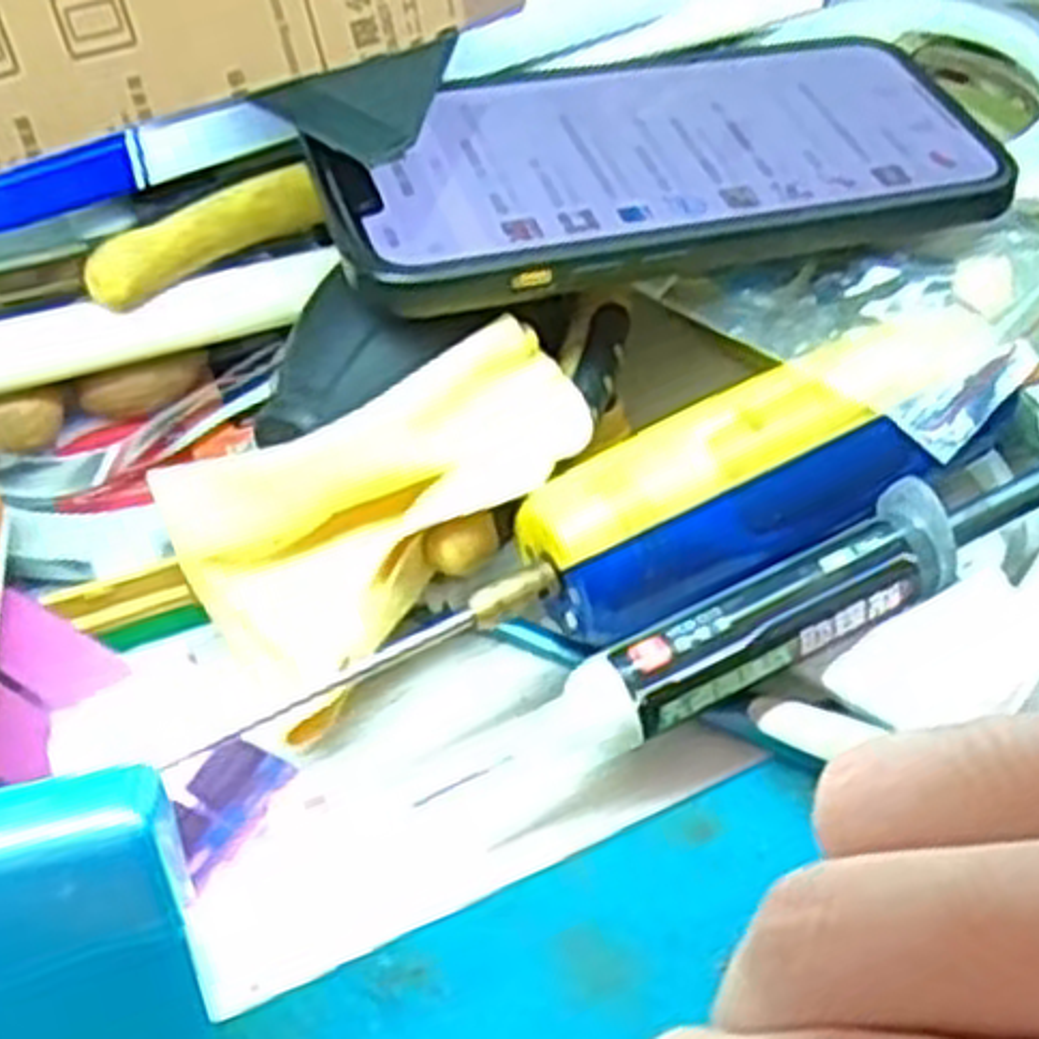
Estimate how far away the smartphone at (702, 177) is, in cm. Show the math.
Edge pixels: (328, 222), (973, 118)
Real span across the line of sight ≈ 14.2 cm
Span in the image = √((973 - 328)² + (222 - 118)²) = 653 px
Focal length ≈ 1440 px
Distance = focal length · real span / span in the image = 1440 · 14.2 / 653 = 31.3 cm
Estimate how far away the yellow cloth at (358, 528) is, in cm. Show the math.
Edge pixels: (192, 593), (591, 413)
Real span across the line of sight ≈ 8.7 cm
Span in the image = √((591 - 192)² + (593 - 413)²) = 438 px
Distance = focal length · real span / span in the image = 1440 · 8.7 / 438 = 28.6 cm
